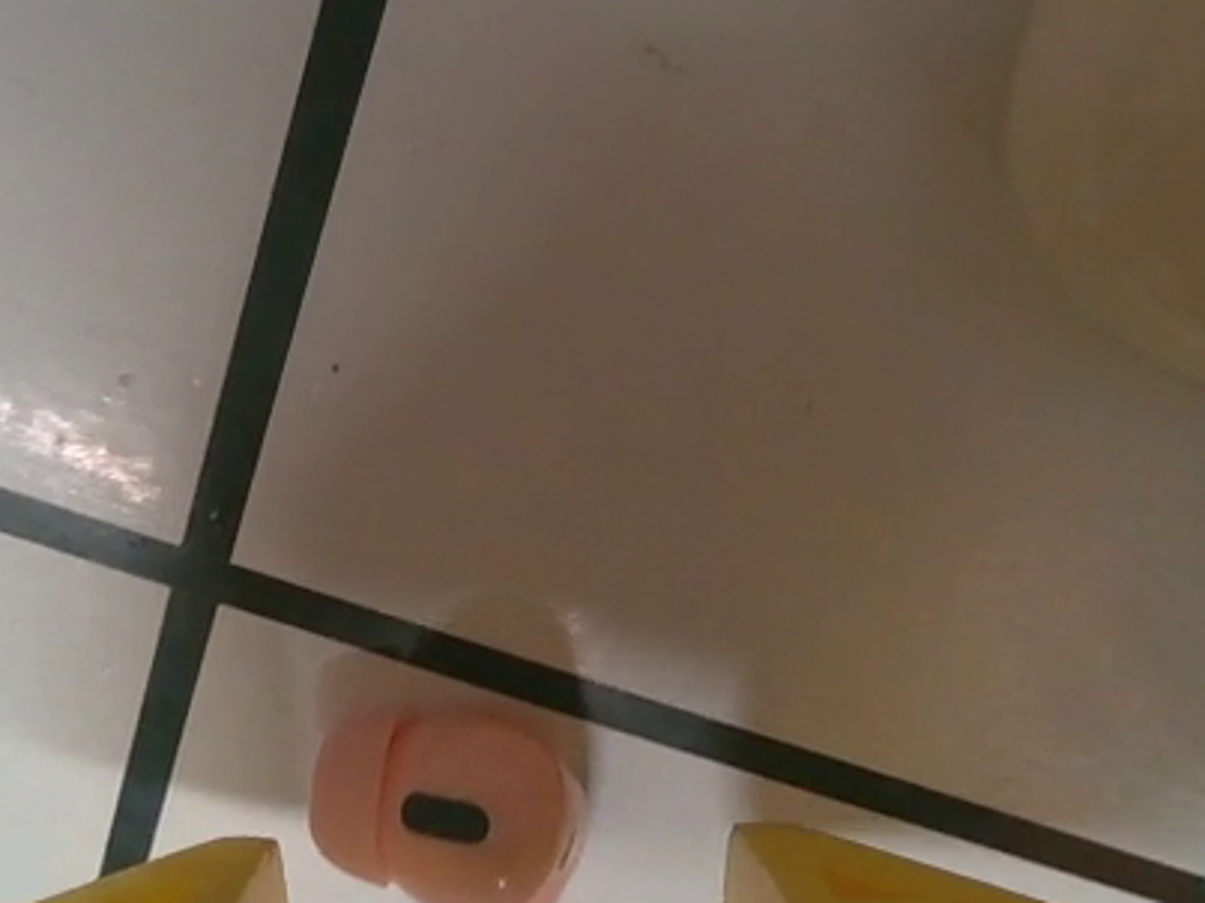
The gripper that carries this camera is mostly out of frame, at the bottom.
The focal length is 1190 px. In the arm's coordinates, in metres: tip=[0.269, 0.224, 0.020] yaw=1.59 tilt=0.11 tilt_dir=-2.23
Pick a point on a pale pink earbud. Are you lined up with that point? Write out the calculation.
Pale pink earbud: at (452, 805)
Going straight down, the gripper lands at: (500, 893)
Gap right in the picture: about -0.004 m
Gap up in the picture: about 0.011 m
Picture right, in the arm's axes = (cos(yaw), sin(yaw)) = (cos(1.59), sin(1.59)) = (-0.019, 1.000)
Picture up, in the arm's axes = (-sin(yaw), cos(yaw)) = (-1.000, -0.019)
Move = gap right * picture right + gap up * picture up = -0.004 * (-0.019, 1.000) + 0.011 * (-1.000, -0.019) = (-0.011, -0.004) m
Target = tip + move = (0.269, 0.224) + (-0.011, -0.004) = (0.258, 0.220) m
Distance to move = sqrt((-0.011)^2 + (-0.004)^2) = 0.012 m
Lined up (within 0.02 m)? 0.012 < 0.02, so yes
